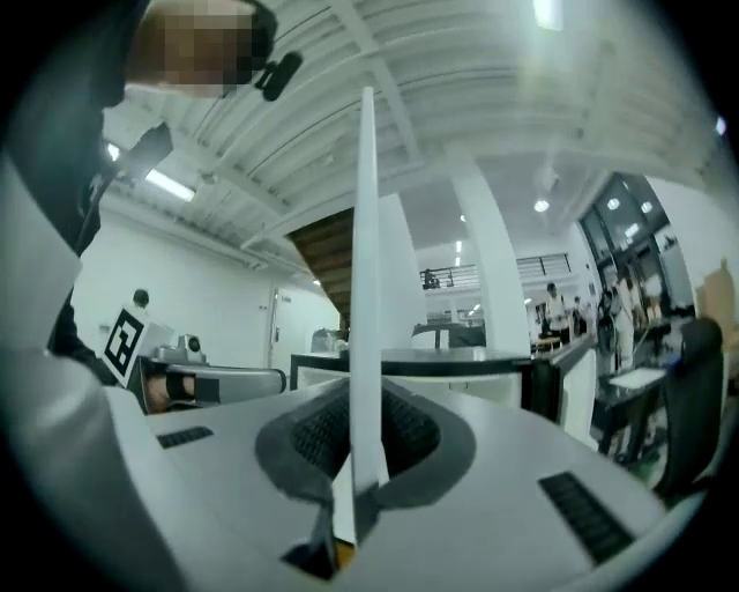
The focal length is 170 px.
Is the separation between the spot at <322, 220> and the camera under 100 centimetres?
nope

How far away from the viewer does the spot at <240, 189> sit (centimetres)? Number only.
137.8

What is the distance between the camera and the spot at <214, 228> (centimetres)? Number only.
206.9

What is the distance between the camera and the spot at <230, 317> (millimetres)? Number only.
2540

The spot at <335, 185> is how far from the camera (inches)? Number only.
64.3

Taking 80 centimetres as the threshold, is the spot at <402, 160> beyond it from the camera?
yep

